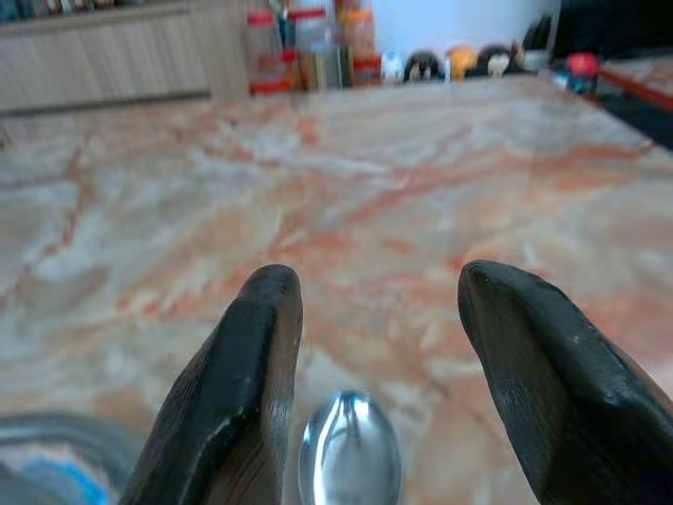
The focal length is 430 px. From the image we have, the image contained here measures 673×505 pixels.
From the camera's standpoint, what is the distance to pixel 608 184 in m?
0.372

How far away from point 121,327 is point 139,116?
0.611 metres

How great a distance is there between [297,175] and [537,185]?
0.238 meters

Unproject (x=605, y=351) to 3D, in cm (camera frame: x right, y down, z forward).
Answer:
(3.9, 1.5, 6.2)

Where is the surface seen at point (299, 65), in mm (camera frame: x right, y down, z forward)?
(-93, -478, 1130)

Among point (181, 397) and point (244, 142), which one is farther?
point (244, 142)

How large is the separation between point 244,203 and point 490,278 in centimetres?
35.4

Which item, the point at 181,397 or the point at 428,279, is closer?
the point at 181,397

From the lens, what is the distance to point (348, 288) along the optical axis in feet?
0.945

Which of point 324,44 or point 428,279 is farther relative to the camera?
point 324,44

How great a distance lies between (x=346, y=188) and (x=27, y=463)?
31.2 centimetres

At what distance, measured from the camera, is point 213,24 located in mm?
955

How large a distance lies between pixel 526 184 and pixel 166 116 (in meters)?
0.626

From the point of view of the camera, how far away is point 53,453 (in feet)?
0.652

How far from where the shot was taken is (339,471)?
171 millimetres

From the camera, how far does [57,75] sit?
0.968 m

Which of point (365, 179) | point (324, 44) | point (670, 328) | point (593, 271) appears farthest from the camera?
point (324, 44)

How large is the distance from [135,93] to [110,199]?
61.4 cm

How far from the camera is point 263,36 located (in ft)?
3.621

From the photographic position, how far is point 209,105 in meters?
0.783

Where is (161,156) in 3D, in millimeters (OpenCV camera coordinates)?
(-231, -121, 571)

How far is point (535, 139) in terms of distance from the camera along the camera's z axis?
1.580ft

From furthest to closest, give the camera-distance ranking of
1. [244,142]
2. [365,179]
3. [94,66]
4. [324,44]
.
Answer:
[324,44], [94,66], [244,142], [365,179]
